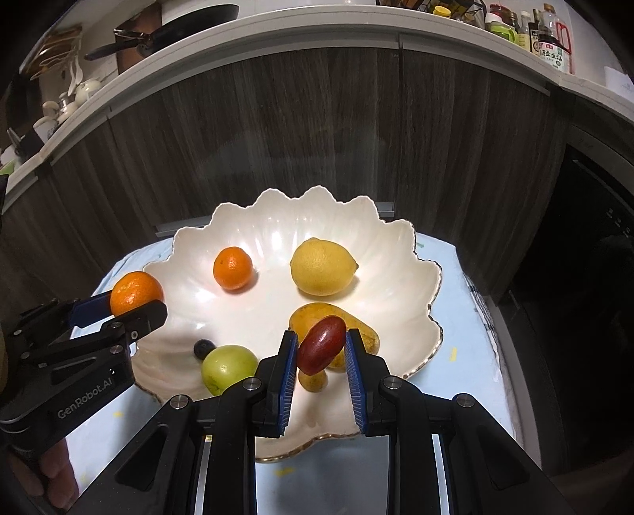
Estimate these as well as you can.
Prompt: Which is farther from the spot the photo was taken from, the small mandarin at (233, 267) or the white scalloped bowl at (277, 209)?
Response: the white scalloped bowl

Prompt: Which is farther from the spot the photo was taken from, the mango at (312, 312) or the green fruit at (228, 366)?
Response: the mango

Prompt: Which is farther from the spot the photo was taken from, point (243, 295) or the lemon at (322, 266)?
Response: point (243, 295)

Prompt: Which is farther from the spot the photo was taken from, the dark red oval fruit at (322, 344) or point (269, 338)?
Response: point (269, 338)

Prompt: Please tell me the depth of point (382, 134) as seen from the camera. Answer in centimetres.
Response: 37.1 centimetres

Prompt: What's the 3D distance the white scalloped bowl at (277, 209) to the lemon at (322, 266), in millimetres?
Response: 118 millimetres

